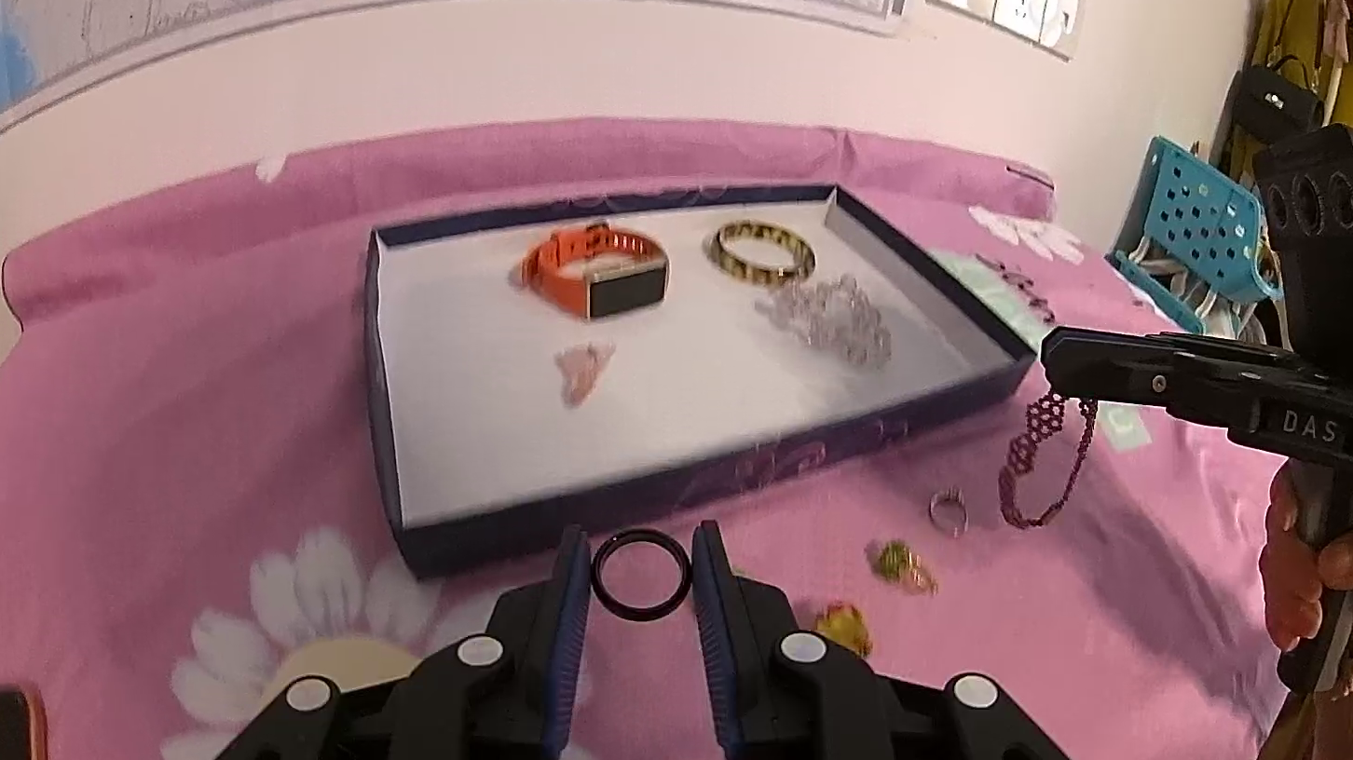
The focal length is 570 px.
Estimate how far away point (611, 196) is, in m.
0.306
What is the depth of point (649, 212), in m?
0.320
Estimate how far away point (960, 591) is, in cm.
17.8
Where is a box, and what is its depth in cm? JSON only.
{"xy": [706, 406], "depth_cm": 23.4}
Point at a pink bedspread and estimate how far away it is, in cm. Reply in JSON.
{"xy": [157, 511], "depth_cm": 16.1}
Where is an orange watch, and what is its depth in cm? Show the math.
Position in the image: (634, 284)
Endpoints: (522, 285), (666, 257)
Apparent span = √((666 - 522)² + (285 - 257)²) = 147 px
Physical span ≈ 7.2 cm
Depth = focal length · physical span / apparent span = 570 · 7.2 / 147 = 27.9 cm
